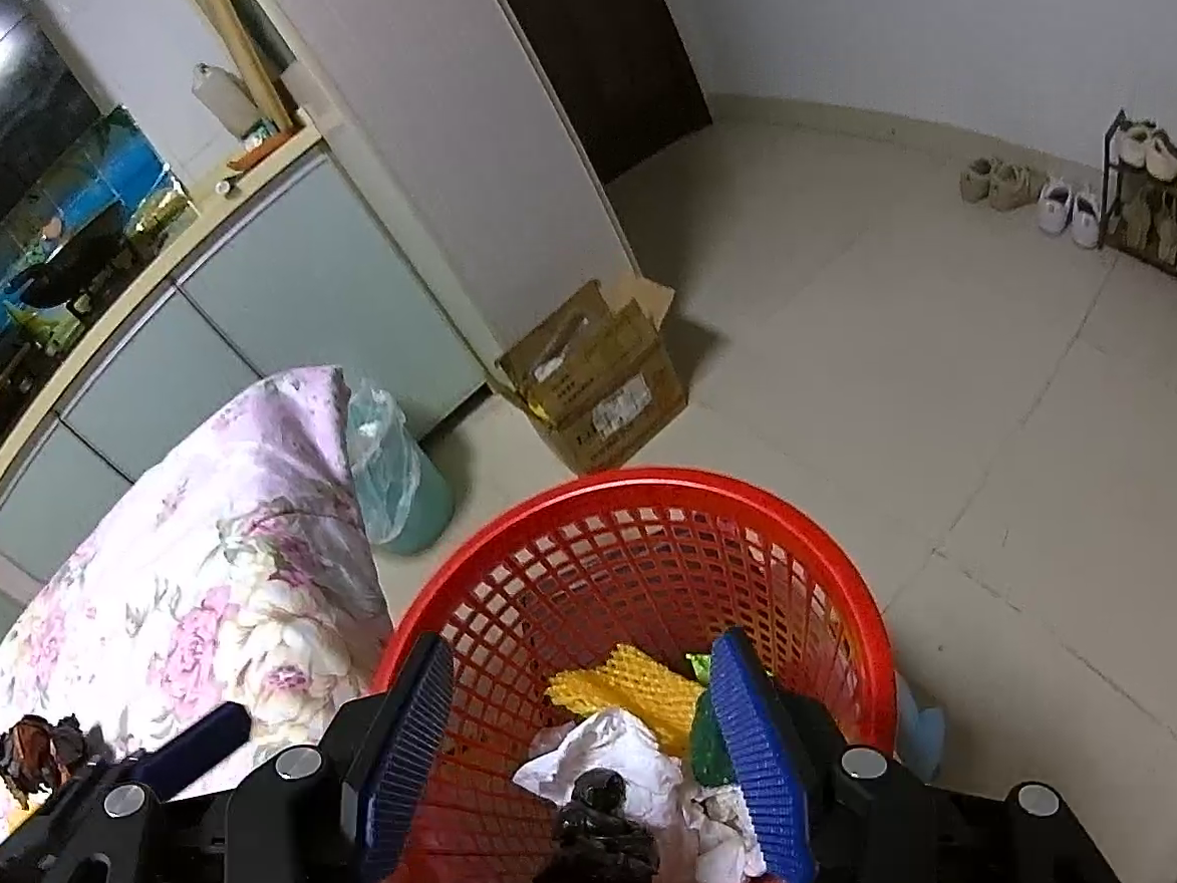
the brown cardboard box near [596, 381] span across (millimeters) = 283
